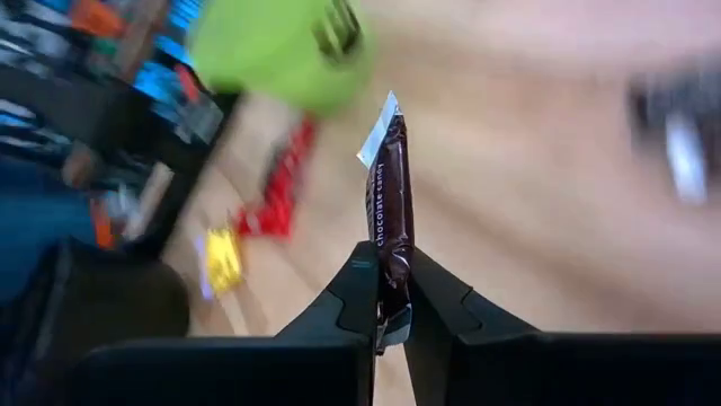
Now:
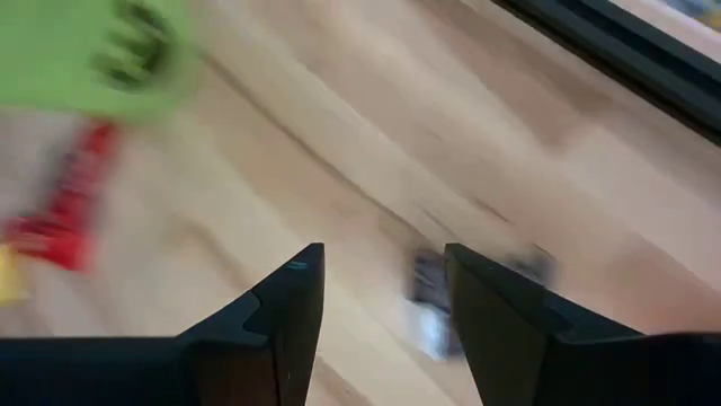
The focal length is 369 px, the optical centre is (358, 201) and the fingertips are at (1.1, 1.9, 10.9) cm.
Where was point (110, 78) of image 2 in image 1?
[322, 54]
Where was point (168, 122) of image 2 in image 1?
[355, 101]
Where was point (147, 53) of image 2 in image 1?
[344, 36]
